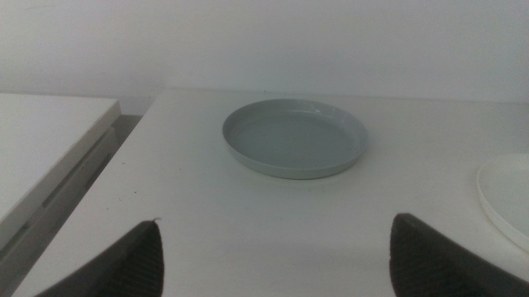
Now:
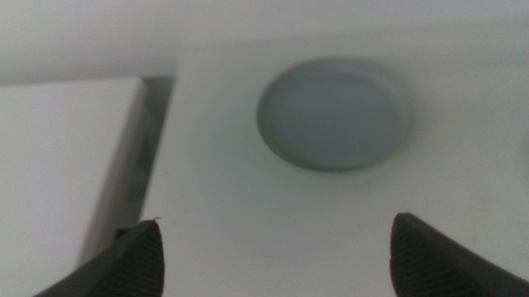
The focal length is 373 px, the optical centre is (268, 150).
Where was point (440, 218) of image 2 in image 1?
[389, 217]
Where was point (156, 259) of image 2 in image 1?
on the gripper
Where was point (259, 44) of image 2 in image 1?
[232, 94]
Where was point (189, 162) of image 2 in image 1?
[145, 159]
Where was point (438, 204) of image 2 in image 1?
[387, 207]
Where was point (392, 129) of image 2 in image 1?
[345, 153]
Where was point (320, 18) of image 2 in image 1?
[289, 78]
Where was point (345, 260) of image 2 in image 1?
[290, 242]
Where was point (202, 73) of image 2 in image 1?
[176, 105]
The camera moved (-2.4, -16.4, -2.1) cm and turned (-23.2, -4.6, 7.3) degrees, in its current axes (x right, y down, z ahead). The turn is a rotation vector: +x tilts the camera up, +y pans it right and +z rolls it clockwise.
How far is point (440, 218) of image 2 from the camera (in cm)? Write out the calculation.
Match in image 1: (389, 217)
Lens distortion: small
Without the rotation = (389, 217) rotated by (23.2, 4.6, -7.3) degrees = (424, 45)
Parallax in y = 45 - 218 = -173 px
Pixels from centre = 45 - 150 = -105 px
Depth = (focal length * move down - pixels from centre * move ahead) / parallax = (373 * (-16.4) - (-105) * (-2.1)) / (-173) = (-6117.2 - 220.5) / (-173) = -6337.7 / (-173) = 36.6 cm
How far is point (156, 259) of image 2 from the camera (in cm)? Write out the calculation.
Match in image 1: it moves with the camera, so can't triangulate
Estimated depth: about 11.2 cm
